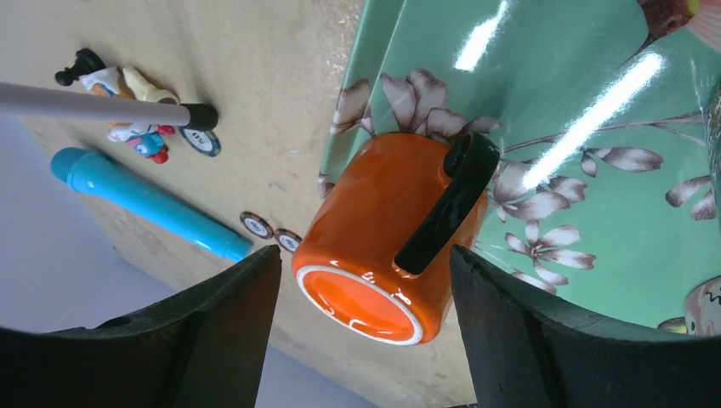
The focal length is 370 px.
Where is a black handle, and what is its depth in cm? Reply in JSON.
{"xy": [445, 204], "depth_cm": 14.9}
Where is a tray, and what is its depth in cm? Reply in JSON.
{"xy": [578, 169], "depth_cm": 17.2}
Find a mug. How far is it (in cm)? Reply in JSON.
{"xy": [382, 246], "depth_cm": 16.2}
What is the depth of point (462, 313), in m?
0.132
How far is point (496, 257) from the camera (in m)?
0.247
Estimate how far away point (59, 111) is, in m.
0.174
